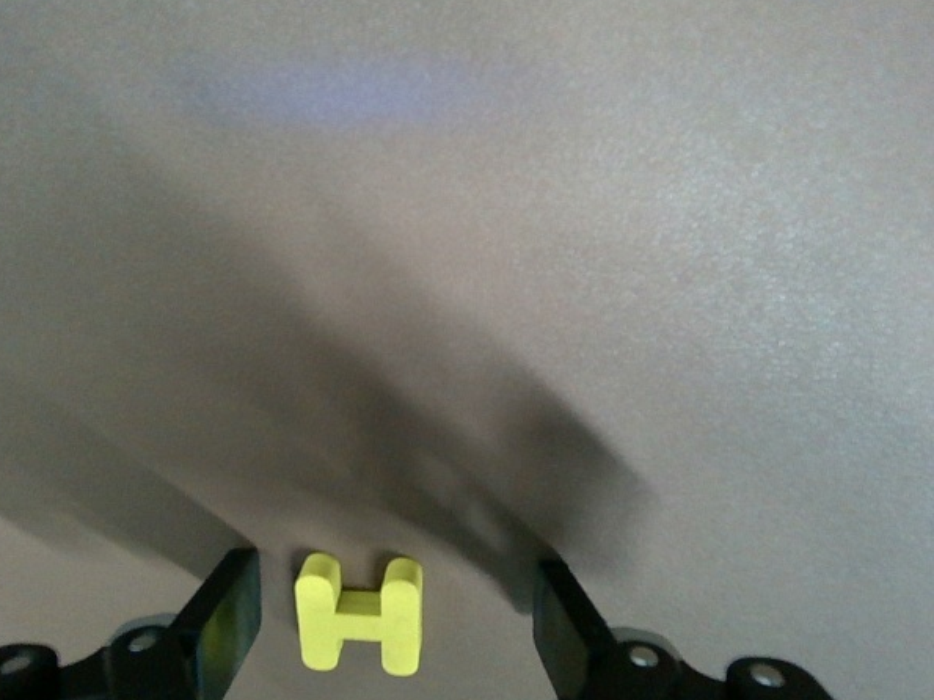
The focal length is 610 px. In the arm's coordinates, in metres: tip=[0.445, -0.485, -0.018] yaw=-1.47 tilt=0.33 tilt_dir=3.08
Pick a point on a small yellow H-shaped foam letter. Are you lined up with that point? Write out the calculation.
Small yellow H-shaped foam letter: pixel (335, 614)
Going straight down, the gripper lands at: (398, 596)
Offset right in the picture ≈ -0.013 m
Offset up in the picture ≈ 0.011 m (measured parallel to the ground, though from here the point appears below the landing spot)
Picture right, in the arm's axes = (cos(yaw), sin(yaw)) = (cos(-1.47), sin(-1.47)) = (0.101, -0.995)
Picture up, in the arm's axes = (-sin(yaw), cos(yaw)) = (0.995, 0.101)
Move = offset right * picture right + offset up * picture up = -0.013 * (0.101, -0.995) + 0.011 * (0.995, 0.101) = (0.010, 0.014) m
New position = tip + move = (0.445, -0.485) + (0.010, 0.014) = (0.455, -0.471) m
Length of the move = sqrt(0.010^2 + 0.014^2) = 0.017 m
Lined up (within 0.02 m)? 0.017 < 0.02, so yes
